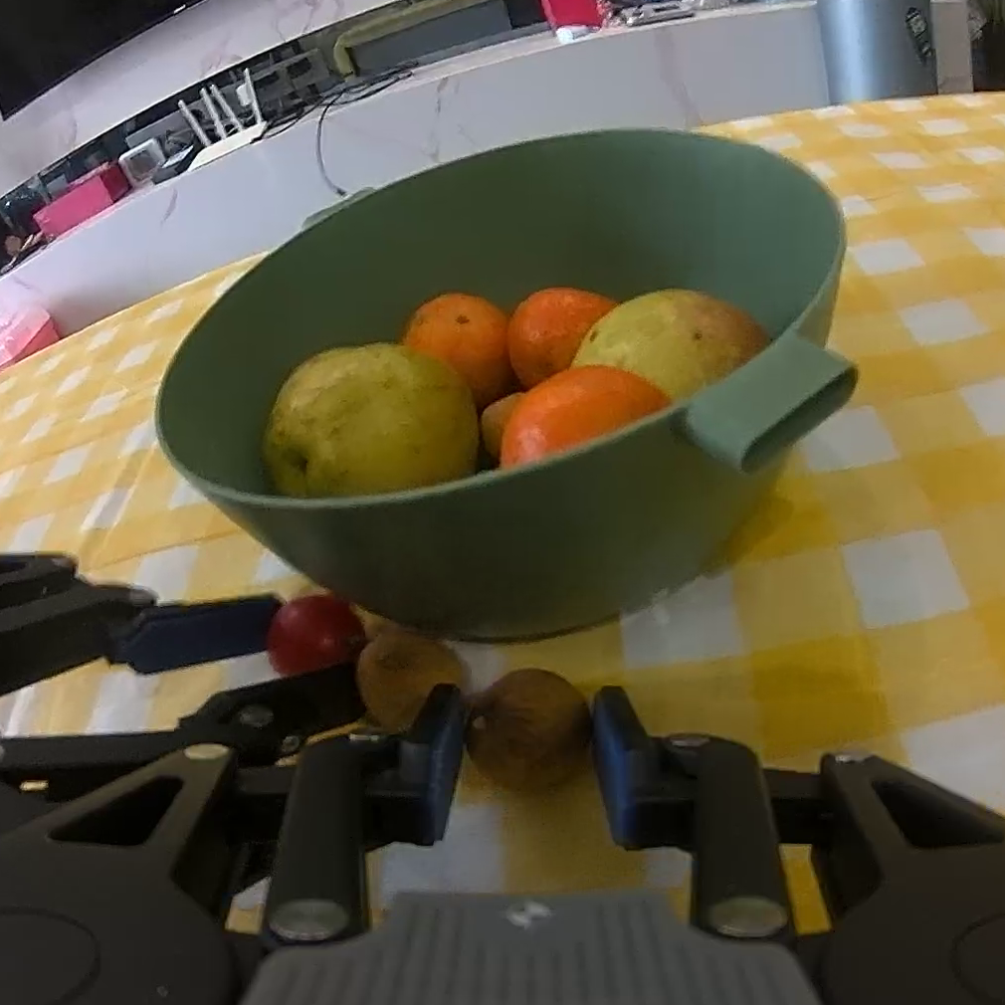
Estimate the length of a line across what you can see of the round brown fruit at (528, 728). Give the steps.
Real size ~ 2.4 cm
Opposite edges: (528, 669), (528, 791)
Size in pixels = 791 - 669 = 122 px
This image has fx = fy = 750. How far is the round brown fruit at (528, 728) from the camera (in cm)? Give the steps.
Depth = focal length * real size / size in pixels = 750 * 2.4 / 122 = 14.8 cm
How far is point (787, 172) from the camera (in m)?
0.189
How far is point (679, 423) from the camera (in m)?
0.125
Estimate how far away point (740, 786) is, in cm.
8.0
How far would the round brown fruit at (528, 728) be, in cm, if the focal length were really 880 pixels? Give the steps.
Depth = focal length * real size / size in pixels = 880 * 2.4 / 122 = 17.3 cm
